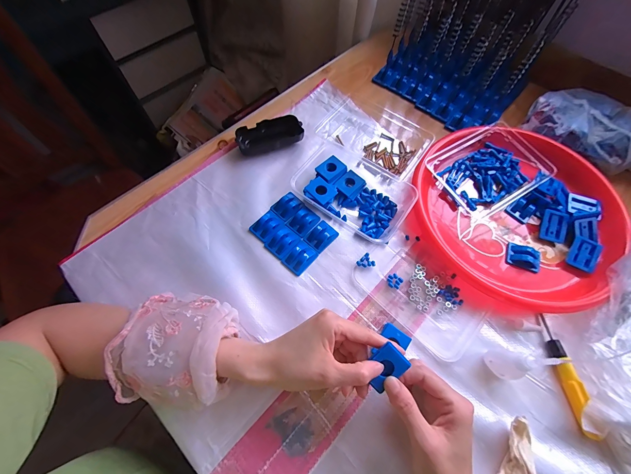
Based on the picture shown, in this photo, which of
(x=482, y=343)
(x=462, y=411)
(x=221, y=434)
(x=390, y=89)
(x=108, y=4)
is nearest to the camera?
(x=462, y=411)

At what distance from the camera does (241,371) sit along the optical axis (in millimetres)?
278

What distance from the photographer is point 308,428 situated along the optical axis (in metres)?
0.311

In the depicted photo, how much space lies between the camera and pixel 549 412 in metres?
0.327

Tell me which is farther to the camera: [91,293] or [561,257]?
[561,257]

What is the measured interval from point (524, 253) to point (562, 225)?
0.079 m

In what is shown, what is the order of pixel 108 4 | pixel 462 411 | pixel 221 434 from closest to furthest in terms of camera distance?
pixel 462 411
pixel 221 434
pixel 108 4

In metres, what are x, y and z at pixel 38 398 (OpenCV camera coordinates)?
(-0.246, 0.144, 0.252)

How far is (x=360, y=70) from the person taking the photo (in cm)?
58.9

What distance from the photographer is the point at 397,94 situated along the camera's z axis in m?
0.555

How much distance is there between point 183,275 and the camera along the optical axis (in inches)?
15.16

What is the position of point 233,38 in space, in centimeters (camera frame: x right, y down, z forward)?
(-31.6, -76.4, 109.0)

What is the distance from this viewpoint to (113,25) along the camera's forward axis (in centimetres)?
80.5

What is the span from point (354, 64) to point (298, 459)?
67.5 cm

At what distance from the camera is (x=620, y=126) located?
18.07 inches

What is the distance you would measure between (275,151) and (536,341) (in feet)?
1.511

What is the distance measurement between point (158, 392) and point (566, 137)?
0.676 m

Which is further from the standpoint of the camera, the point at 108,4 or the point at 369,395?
the point at 108,4

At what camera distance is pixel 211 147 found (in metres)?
0.484

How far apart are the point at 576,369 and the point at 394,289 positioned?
0.235m

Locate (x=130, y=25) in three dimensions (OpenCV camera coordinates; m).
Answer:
(-0.544, -0.623, 0.835)

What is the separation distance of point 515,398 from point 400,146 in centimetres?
39.5

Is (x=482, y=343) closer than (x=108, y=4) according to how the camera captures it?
Yes
